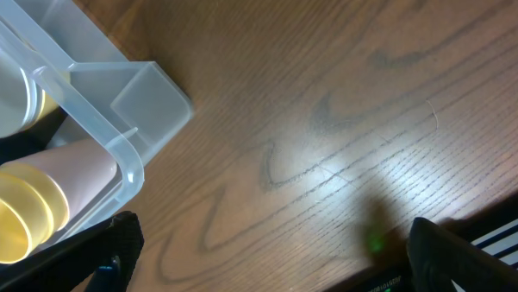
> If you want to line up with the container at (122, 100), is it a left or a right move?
The answer is left.
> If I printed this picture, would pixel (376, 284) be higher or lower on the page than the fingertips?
In the picture, pixel (376, 284) appears lower than the fingertips.
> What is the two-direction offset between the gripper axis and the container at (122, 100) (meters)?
Move the gripper 0.163 m left and 0.020 m down.
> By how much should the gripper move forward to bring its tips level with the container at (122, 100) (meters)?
0.219 m ahead.
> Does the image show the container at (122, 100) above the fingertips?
Yes.
